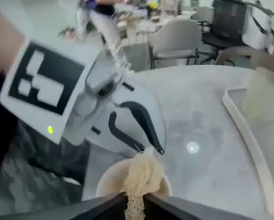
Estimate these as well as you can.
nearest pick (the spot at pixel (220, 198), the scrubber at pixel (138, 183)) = The scrubber at pixel (138, 183)
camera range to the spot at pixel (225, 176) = 17.4 centimetres
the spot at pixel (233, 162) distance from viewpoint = 18.8 centimetres
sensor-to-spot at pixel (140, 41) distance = 237.1 centimetres
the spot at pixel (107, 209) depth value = 6.3 centimetres
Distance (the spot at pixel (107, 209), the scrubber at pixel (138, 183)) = 4.0 centimetres
